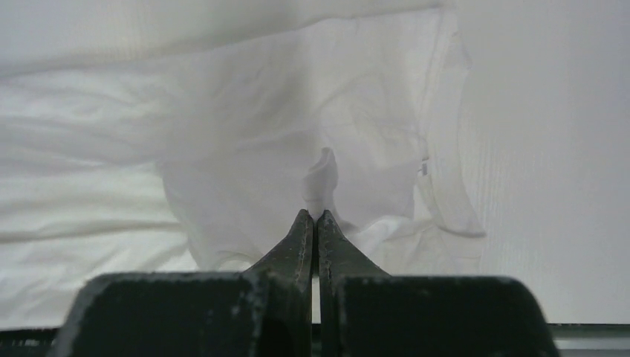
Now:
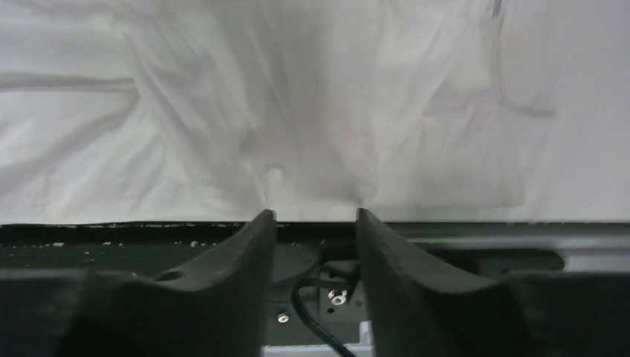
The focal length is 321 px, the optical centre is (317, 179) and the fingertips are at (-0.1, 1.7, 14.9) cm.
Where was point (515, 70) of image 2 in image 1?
[447, 206]
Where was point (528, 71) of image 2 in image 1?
[456, 207]
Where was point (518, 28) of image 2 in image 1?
[442, 181]
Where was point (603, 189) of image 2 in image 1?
[546, 293]
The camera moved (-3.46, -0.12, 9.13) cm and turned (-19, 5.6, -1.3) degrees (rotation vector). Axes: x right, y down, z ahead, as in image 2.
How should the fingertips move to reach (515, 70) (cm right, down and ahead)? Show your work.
Same point in image 1: (447, 206)
Lens distortion: small
With the camera's turn undone = (447, 206) rotated by (19, -5.6, 1.3) degrees = (415, 101)
Shift in x = 415 − 515 = -100 px
Pixels from centre = 415 − 317 = 98 px
Depth = (focal length × move right − pixels from centre × move ahead) ÷ shift = (321 × (-3.46) − 98 × 9.13) ÷ (-100) = (-1110.66 − 894.74) ÷ (-100) = -2005.4 ÷ (-100) = 20.1 cm
Right of the camera ≈ 12.6 cm
Down from the camera ≈ -6.9 cm
From the fingertips = (right, down, depth) − fingertips = (12.6, -6.9, 20.1) − (-0.1, 1.7, 14.9) = (12.7, -8.6, 5.2) cm
Would the fingertips close on that exact spot? no
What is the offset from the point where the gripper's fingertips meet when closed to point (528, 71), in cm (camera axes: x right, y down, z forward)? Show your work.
Same point in image 1: (456, 207)
Lens distortion: small
With the camera's turn undone = (456, 207) rotated by (19, -5.6, 1.3) degrees = (423, 103)
Shift in x = 423 − 528 = -105 px
Pixels from centre = 423 − 317 = 106 px
Depth = (focal length × move right − pixels from centre × move ahead) ÷ shift = (321 × (-3.46) − 106 × 9.13) ÷ (-105) = (-1110.66 − 967.78) ÷ (-105) = -2078.44 ÷ (-105) = 19.8 cm
Right of the camera ≈ 13.2 cm
Down from the camera ≈ -6.8 cm
From the fingertips = (right, down, depth) − fingertips = (13.2, -6.8, 19.8) − (-0.1, 1.7, 14.9) = (13.3, -8.5, 4.9) cm
Would the fingertips close on that exact spot? no
